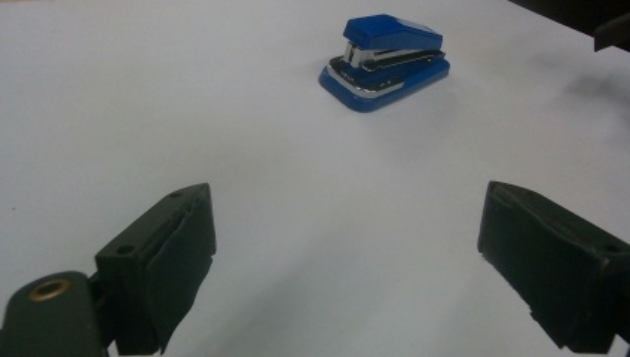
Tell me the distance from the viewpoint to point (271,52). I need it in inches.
11.3

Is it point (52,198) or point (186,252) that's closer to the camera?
point (186,252)

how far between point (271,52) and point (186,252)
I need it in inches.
9.7

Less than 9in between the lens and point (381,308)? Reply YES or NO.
YES

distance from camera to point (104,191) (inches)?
6.6

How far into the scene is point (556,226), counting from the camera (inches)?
2.7

